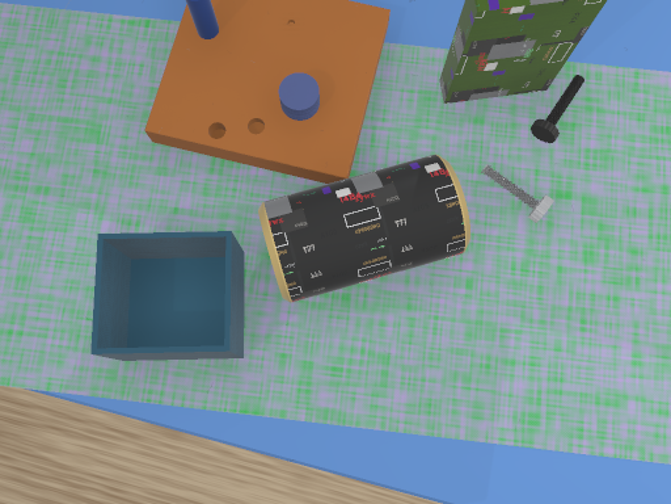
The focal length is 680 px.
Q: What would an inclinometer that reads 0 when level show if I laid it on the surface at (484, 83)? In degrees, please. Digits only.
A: 90
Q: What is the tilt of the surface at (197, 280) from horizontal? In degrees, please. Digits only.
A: 0
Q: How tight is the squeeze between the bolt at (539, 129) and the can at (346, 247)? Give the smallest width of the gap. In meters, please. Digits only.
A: 0.078
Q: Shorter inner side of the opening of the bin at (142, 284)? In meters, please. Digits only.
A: 0.065
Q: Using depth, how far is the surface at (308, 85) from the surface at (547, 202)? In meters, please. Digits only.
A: 0.177
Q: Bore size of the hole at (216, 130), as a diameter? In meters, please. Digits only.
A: 0.012
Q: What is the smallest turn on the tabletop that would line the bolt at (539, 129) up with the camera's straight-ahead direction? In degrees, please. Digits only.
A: 35
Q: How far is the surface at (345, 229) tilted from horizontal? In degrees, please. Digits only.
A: 9
